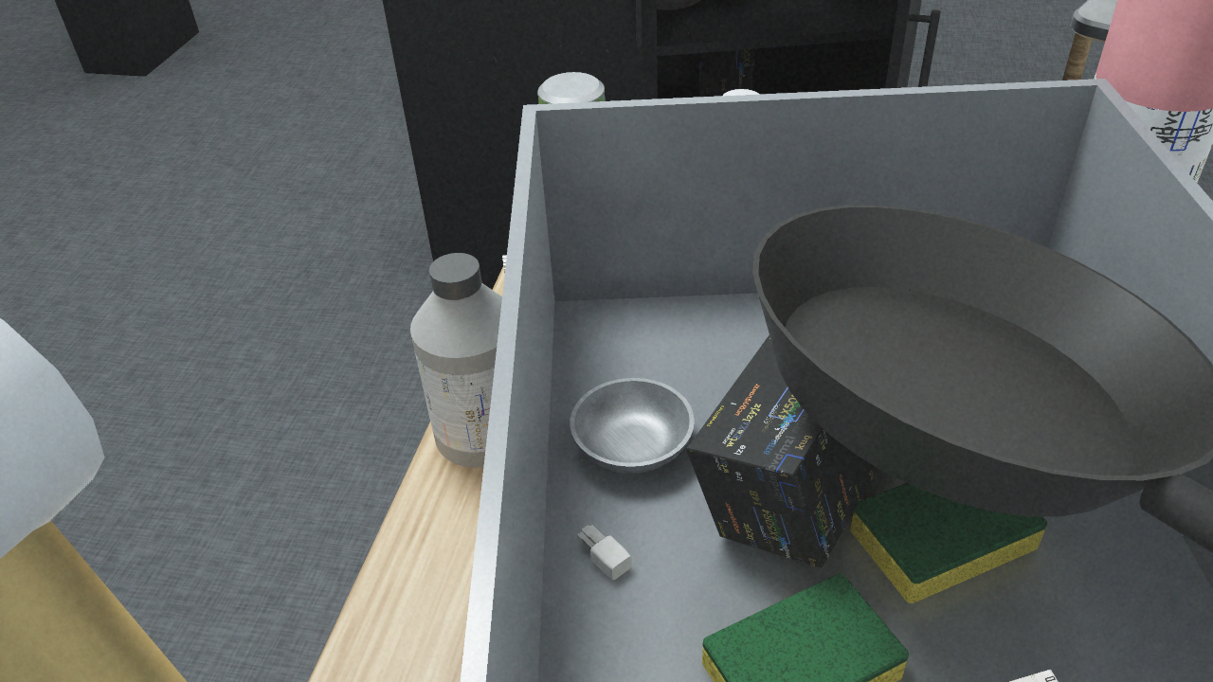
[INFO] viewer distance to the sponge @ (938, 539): 566 mm
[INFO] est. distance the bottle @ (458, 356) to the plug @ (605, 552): 146 mm
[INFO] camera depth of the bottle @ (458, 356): 598 mm
